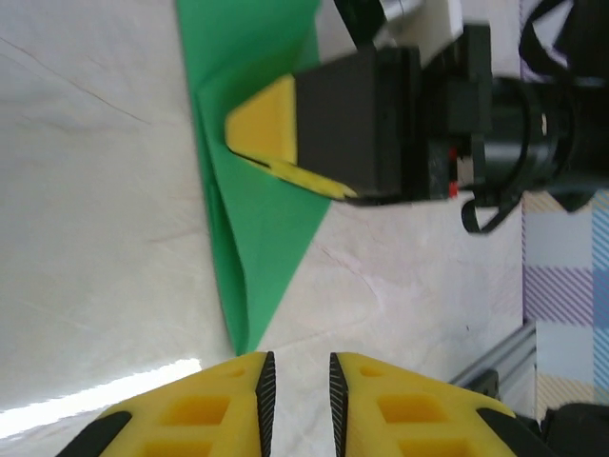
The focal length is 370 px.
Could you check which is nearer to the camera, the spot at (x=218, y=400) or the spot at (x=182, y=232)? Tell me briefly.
Closer: the spot at (x=218, y=400)
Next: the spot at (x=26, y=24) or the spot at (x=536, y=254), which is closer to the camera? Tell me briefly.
The spot at (x=26, y=24), I think.
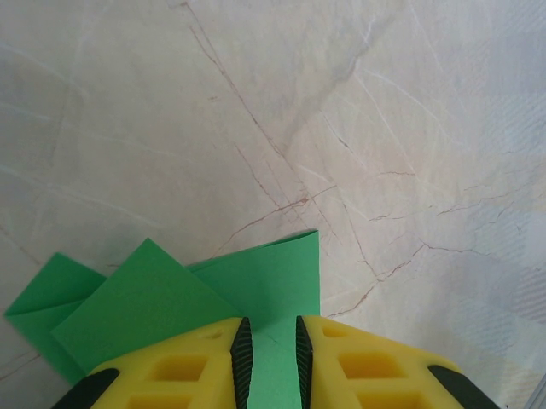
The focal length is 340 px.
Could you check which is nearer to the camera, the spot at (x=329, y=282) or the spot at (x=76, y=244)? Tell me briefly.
Closer: the spot at (x=76, y=244)
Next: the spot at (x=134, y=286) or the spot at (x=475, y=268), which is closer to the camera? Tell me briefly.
The spot at (x=134, y=286), I think.
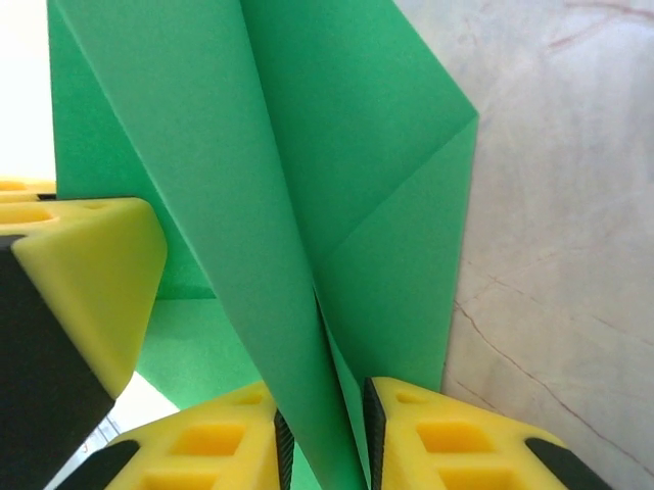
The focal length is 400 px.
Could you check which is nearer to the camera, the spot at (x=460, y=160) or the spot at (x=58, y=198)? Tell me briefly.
Closer: the spot at (x=460, y=160)
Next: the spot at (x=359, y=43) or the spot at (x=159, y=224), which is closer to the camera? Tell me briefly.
The spot at (x=359, y=43), I think.
